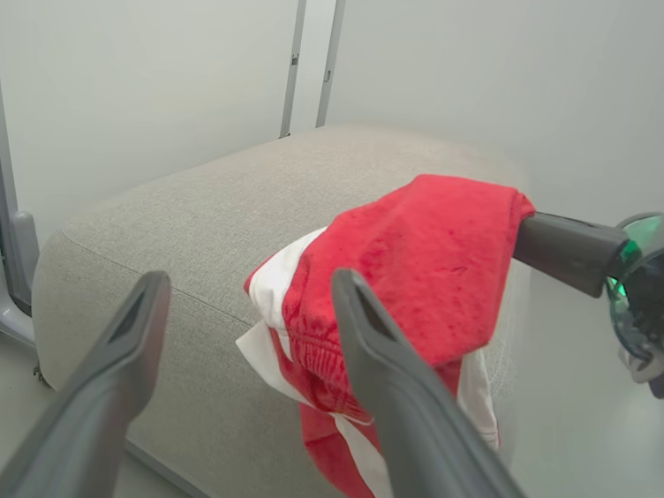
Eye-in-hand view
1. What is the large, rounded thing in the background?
It looks like an upholstered seat or sofa.
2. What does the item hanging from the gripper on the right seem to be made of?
Soft fabric
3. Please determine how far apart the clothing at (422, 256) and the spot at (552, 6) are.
1220 mm
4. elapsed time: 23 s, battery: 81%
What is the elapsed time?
23 seconds
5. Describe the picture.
A red and white cloth item is held up by a dark gripper in front of a large beige-grey upholstered seat, with two grey gripper fingers in the foreground.
